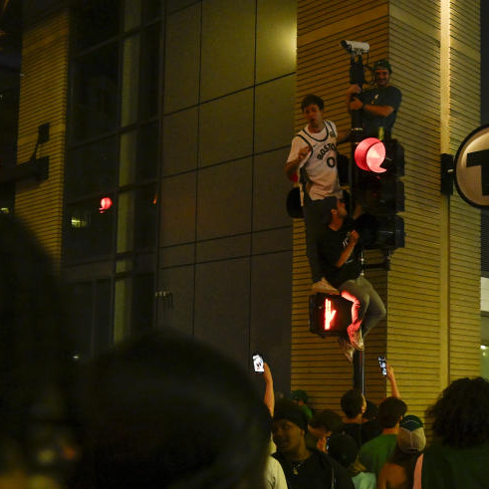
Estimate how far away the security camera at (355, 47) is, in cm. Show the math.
Endpoints: (340, 45), (370, 48)
Physical span ≈ 32.1 cm
Span in the image = √((370 - 340)² + (48 - 45)²) = 30 px
Focal length ≈ 870 px
Distance = focal length · physical span / span in the image = 870 · 32.1 / 30 = 930.9 cm
